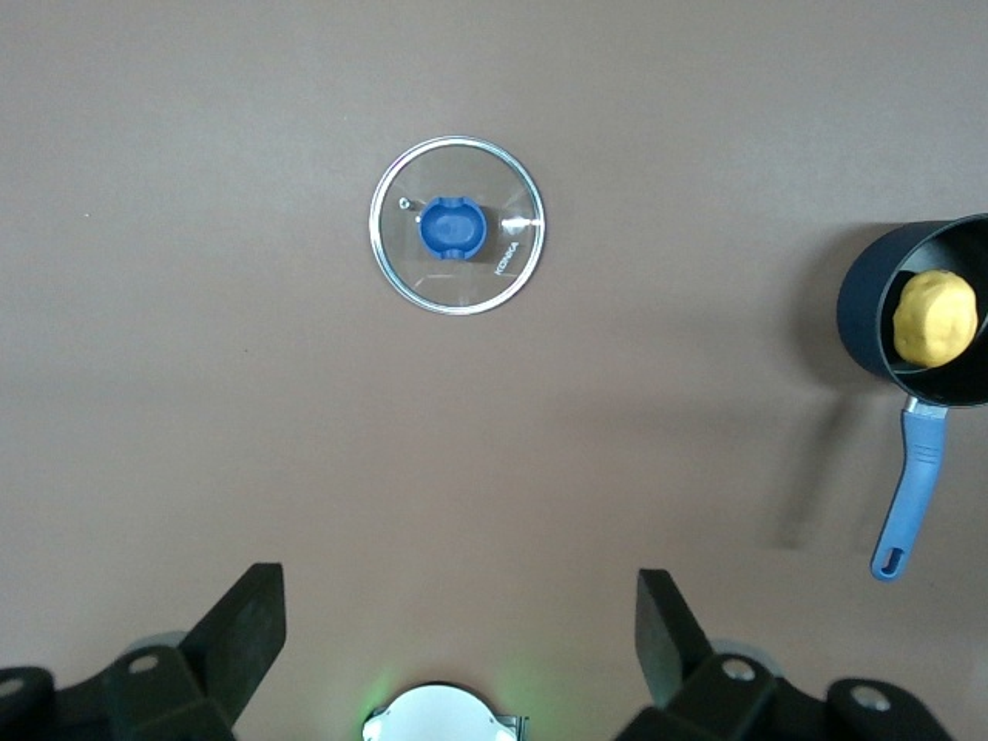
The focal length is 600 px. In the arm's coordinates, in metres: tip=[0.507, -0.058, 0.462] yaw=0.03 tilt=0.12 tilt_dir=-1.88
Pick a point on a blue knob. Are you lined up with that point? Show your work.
Blue knob: pixel (451, 223)
Going straight down, the gripper lands at: (506, 348)
Offset right in the image ≈ -0.045 m
Offset up in the image ≈ 0.123 m
Image right, in the arm's axes = (cos(yaw), sin(yaw)) = (cos(0.03), sin(0.03)) = (1.000, 0.030)
Image up, in the arm's axes = (-sin(yaw), cos(yaw)) = (-0.030, 1.000)
Move = offset right · image right + offset up · image up = -0.045 · (1.000, 0.030) + 0.123 · (-0.030, 1.000) = (-0.049, 0.122) m
Goal = tip + move = (0.507, -0.058) + (-0.049, 0.122) = (0.458, 0.064) m
Length of the move = √((-0.049)² + 0.122²) = 0.131 m
Lined up (within 0.02 m)? 0.131 ≥ 0.02, so no
